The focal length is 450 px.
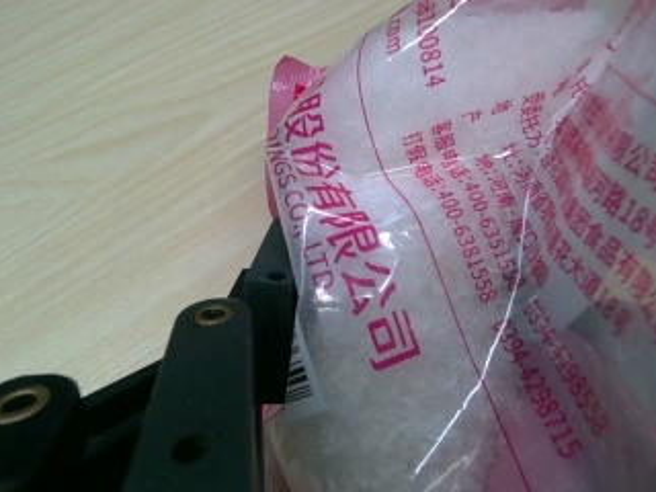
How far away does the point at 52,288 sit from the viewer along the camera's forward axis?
0.533ft

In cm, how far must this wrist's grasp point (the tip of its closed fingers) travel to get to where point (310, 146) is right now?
4.0

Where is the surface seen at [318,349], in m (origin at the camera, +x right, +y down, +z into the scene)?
(-0.002, 0.021, 0.090)

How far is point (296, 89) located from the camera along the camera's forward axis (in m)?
0.141

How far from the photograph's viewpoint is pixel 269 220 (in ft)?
0.556

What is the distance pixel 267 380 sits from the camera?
0.083 metres

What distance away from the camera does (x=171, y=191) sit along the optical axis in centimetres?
18.2

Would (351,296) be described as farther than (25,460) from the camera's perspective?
Yes

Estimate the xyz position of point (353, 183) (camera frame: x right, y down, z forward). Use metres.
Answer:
(0.007, -0.016, 0.114)

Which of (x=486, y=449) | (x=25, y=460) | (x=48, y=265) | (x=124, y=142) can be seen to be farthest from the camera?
(x=124, y=142)

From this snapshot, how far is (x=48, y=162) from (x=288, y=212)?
0.480 ft

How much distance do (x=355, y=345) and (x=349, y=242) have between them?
0.023 meters

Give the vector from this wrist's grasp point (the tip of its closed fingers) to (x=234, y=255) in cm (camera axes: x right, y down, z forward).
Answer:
(-5.2, -0.4, 5.0)

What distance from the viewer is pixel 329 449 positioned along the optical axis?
8.3 cm

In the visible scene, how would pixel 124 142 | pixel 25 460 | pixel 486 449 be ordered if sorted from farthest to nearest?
pixel 124 142 > pixel 486 449 > pixel 25 460

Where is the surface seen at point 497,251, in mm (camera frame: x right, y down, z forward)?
(38, 1, 98)

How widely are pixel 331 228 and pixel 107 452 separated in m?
0.059

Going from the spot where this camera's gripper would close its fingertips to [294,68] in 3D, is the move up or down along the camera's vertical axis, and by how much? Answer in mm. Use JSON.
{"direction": "up", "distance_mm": 65}

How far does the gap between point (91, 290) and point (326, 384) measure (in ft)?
0.359

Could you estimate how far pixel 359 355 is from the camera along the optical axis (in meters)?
0.090

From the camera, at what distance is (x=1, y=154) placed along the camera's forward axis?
0.203m

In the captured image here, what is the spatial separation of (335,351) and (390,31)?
0.073 meters

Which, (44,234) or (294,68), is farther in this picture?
(44,234)

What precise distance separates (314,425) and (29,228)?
0.491 ft

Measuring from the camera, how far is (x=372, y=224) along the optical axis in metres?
0.103

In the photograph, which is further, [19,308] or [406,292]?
[19,308]

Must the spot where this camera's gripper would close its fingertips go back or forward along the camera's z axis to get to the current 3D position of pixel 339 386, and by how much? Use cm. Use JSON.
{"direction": "back", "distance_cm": 2.4}
